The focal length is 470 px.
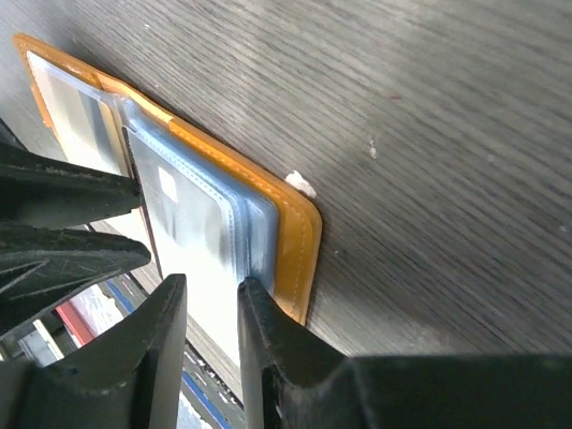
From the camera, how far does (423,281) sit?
4.01 inches

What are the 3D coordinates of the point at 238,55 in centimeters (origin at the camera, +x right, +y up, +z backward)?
(-1.1, 3.6, -10.6)

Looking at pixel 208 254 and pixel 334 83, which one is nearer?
pixel 334 83

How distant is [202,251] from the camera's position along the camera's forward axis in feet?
0.497

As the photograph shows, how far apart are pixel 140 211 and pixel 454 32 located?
146 millimetres

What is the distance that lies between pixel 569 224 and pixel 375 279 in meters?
0.047

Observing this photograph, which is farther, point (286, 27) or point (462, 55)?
point (286, 27)

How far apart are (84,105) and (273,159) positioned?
0.095 m

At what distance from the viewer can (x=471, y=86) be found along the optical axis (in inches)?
2.87

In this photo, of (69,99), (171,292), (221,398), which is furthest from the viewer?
(221,398)

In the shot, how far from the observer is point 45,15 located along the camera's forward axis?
179mm

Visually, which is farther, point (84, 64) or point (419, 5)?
point (84, 64)

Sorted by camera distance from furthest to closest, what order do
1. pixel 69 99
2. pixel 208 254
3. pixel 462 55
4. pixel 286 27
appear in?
pixel 69 99 → pixel 208 254 → pixel 286 27 → pixel 462 55

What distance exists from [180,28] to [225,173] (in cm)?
3.9

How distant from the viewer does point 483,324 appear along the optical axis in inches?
3.77

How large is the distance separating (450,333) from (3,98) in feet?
1.157

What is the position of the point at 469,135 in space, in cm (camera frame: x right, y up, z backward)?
(2.8, 1.2, -7.7)

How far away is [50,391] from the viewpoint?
0.122 feet

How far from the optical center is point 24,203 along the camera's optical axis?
0.552 ft

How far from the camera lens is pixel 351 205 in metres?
0.105

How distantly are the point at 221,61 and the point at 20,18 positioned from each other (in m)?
0.152

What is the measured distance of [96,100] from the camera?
158 mm

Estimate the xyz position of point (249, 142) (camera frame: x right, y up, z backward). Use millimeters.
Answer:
(-10, 19, -121)
